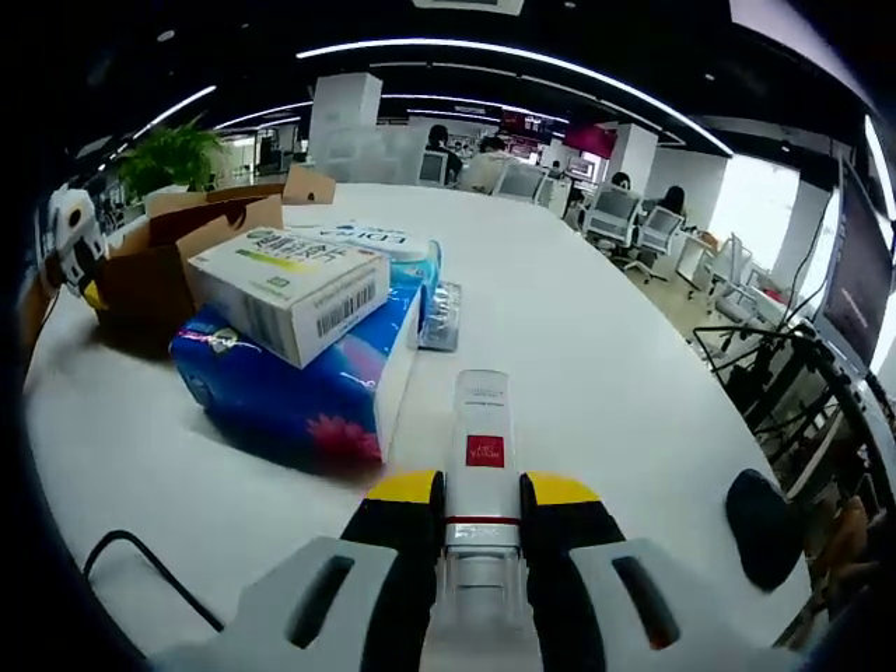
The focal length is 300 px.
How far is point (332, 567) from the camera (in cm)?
4.8
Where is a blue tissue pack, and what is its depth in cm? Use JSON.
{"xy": [301, 385], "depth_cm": 10.6}
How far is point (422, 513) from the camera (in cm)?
7.7
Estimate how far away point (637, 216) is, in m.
2.384
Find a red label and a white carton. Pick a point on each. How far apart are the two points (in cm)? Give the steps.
Red label: at (482, 455), depth ~ 10.8 cm
White carton: at (287, 287), depth ~ 9.6 cm
Gap in the image plane ~ 9.8 cm
Depth gap = 10.8 - 9.6 = 1.2 cm
Total distance = sqrt(gap in the image plane**2 + depth gap**2) = sqrt(9.8**2 + 1.2**2) = 9.9 cm
